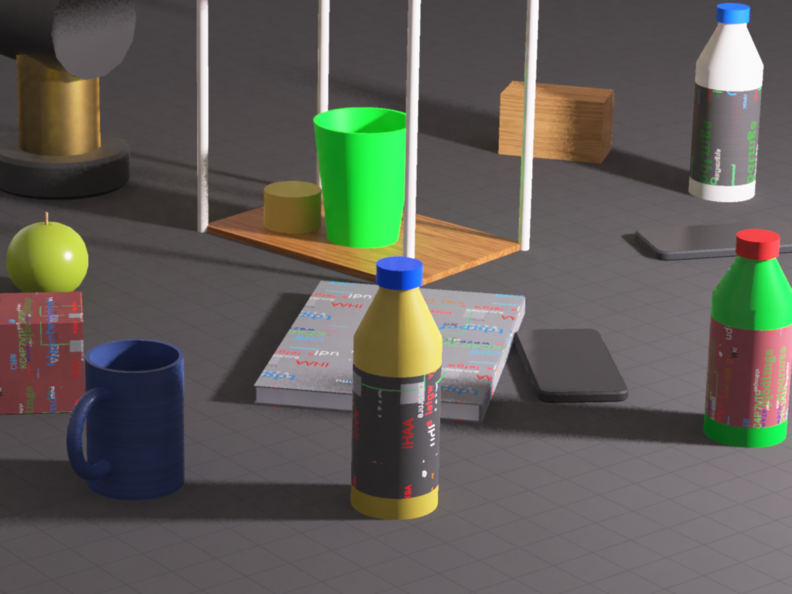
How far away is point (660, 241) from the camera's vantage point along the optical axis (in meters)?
2.28

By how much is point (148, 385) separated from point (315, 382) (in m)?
0.22

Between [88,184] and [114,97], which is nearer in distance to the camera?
[88,184]

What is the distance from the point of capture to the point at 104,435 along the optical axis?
1.73 meters

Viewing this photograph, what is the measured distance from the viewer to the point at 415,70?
2.10m

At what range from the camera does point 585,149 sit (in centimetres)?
253.6

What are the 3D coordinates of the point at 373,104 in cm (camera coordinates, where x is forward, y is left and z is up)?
(272.9, 2.3, 20.0)

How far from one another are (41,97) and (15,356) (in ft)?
1.83

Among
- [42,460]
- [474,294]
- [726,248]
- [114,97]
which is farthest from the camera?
[114,97]

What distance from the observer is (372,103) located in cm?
273.5

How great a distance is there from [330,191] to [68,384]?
0.43m

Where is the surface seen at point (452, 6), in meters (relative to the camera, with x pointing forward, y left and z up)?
(3.178, -0.069, 0.352)

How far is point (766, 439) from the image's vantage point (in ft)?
6.08

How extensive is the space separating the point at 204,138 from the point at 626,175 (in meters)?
0.45

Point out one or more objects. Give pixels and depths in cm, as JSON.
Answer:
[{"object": "cylinder", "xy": [292, 207], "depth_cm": 227.7}, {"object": "phone", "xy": [570, 366], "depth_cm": 197.8}]

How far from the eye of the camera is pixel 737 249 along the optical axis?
72.11 inches

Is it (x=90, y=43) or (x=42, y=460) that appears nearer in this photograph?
(x=42, y=460)

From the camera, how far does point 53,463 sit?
5.903 ft
